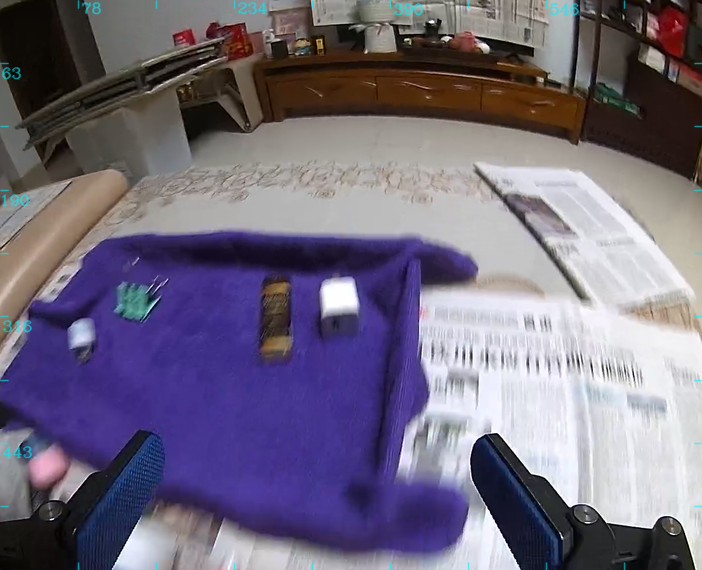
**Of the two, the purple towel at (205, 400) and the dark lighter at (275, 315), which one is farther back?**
the dark lighter

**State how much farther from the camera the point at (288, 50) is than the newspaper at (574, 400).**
1.536 meters

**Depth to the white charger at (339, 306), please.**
0.242 meters

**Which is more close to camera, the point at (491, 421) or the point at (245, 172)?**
the point at (491, 421)

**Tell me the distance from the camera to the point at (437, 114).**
1.821 meters

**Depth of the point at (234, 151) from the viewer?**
1.688 meters

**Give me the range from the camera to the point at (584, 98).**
1.510 meters

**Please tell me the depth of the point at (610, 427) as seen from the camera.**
0.189 meters

